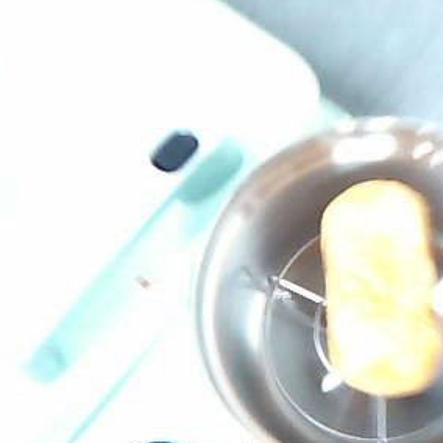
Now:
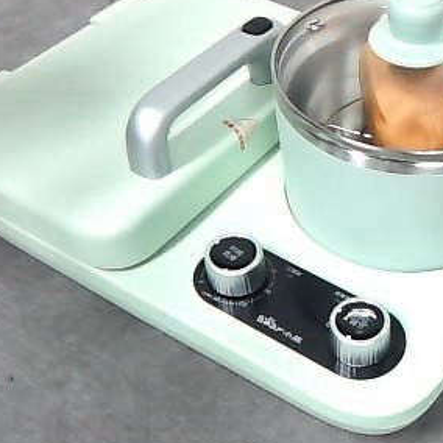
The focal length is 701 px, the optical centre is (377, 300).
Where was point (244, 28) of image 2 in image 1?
[157, 160]
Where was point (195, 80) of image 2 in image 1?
[84, 264]
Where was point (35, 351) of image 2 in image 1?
out of view
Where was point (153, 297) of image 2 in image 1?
out of view
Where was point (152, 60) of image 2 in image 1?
[42, 141]
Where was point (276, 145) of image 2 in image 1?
hidden
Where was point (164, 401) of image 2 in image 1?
out of view
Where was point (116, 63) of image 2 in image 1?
out of view
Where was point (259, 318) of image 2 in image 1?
out of view
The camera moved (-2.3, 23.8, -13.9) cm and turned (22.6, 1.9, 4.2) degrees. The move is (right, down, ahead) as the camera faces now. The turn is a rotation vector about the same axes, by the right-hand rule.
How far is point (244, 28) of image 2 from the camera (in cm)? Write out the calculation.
Match in image 1: (157, 160)
Lens distortion: small
With the camera's turn undone = (157, 160) rotated by (-22.6, -1.9, -4.2) degrees = (130, 458)
Parallax in y = 458 - 28 = 430 px
Pixels from centre = 458 - 300 = 158 px
Depth = (focal length * move down - pixels from centre * move ahead) / parallax = (701 * 23.8 - 158 * (-13.9)) / 430 = (16683.8 - (-2196.2)) / 430 = 18880 / 430 = 43.9 cm
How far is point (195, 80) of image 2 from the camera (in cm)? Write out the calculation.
Match in image 1: (84, 264)
Lens distortion: small
With the camera's turn undone = (84, 264) rotated by (-22.6, -1.9, -4.2) degrees = (44, 577)
Parallax in y = 577 - 80 = 497 px
Pixels from centre = 577 - 300 = 277 px
Depth = (focal length * move down - pixels from centre * move ahead) / parallax = (701 * 23.8 - 277 * (-13.9)) / 497 = (16683.8 - (-3850.3)) / 497 = 20534.1 / 497 = 41.3 cm
